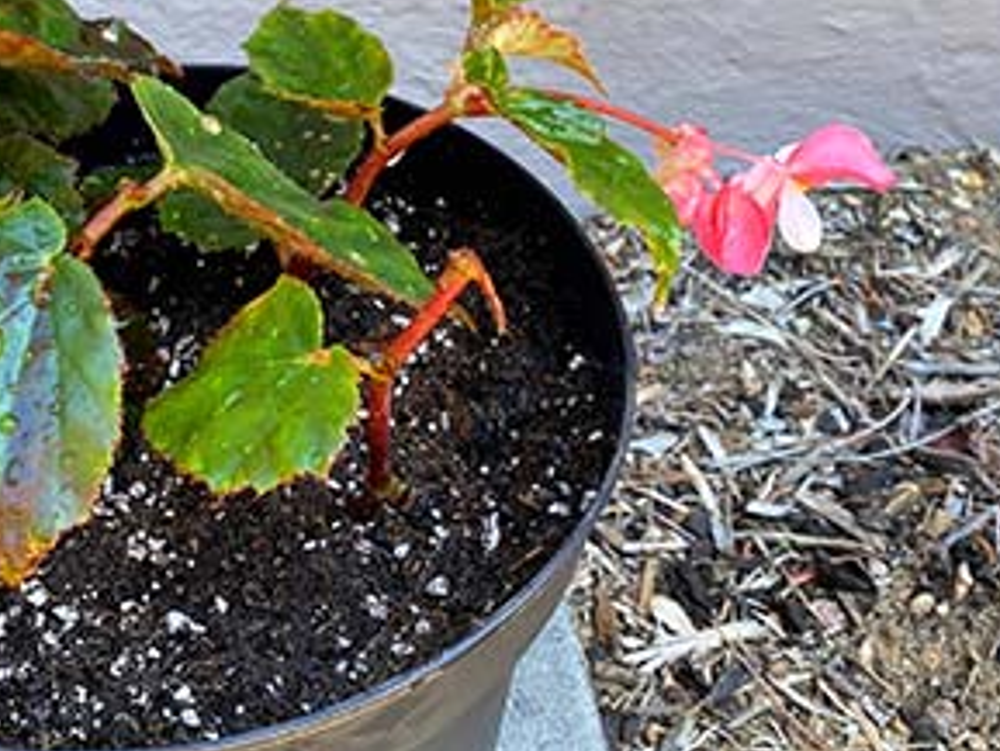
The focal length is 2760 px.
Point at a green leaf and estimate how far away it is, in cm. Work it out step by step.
Pixel: (12, 385)
Edge pixels: (8, 202), (15, 583)
Size in the image = √((15 − 8)² + (583 − 202)²) = 381 px
Real size ≈ 8.1 cm
Depth = focal length × real size / size in the image = 2760 × 8.1 / 381 = 58.7 cm
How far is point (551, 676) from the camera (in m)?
0.84
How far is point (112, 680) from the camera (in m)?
0.65
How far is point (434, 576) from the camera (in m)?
0.67
